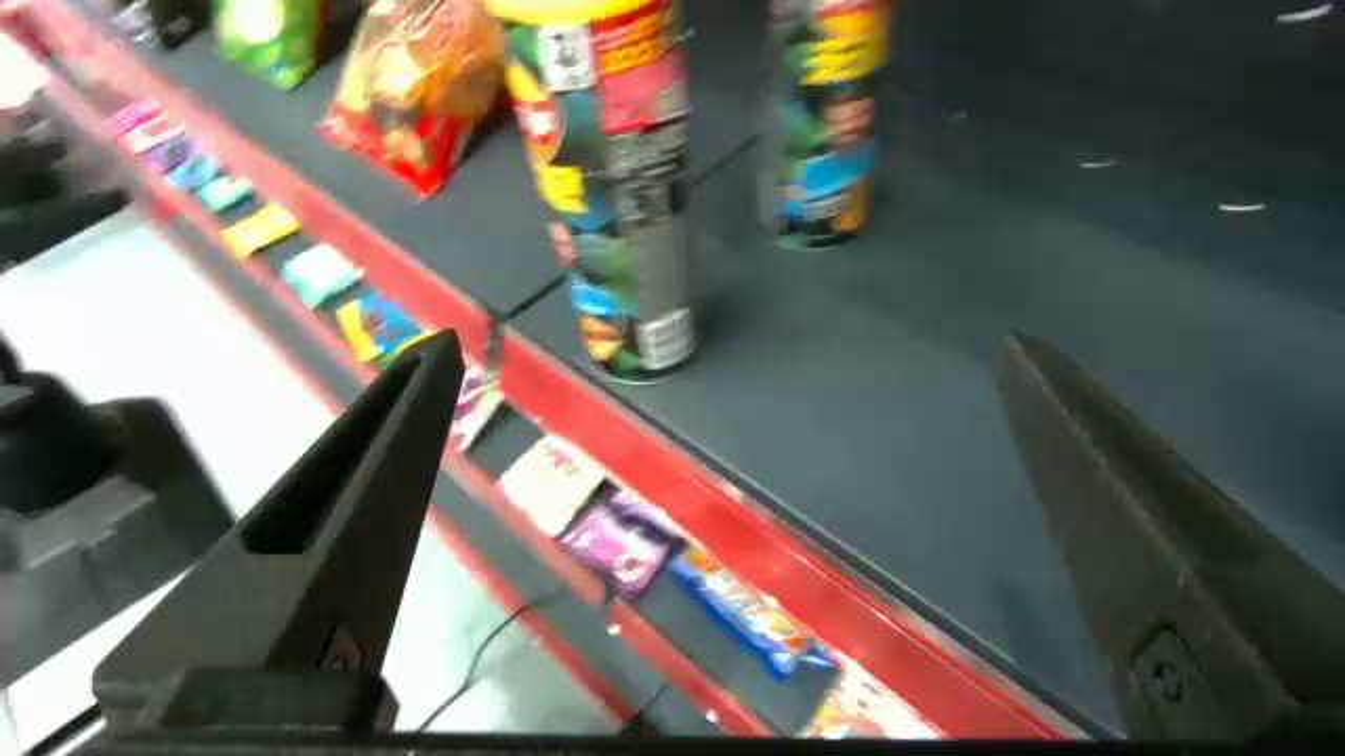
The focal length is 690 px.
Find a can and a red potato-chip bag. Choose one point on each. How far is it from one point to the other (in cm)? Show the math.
Can: at (829, 32), depth: about 32.8 cm
Red potato-chip bag: at (417, 93), depth: about 51.2 cm
Difference in the image plane: about 27.0 cm
Depth difference = 51.2 - 32.8 = 18.4 cm
Straight-line distance = sqrt(difference in the image plane^2 + depth difference^2) = sqrt(27.0^2 + 18.4^2) = 32.7 cm
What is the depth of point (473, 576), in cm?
133.4
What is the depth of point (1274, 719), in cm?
6.2
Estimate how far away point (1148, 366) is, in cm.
35.1
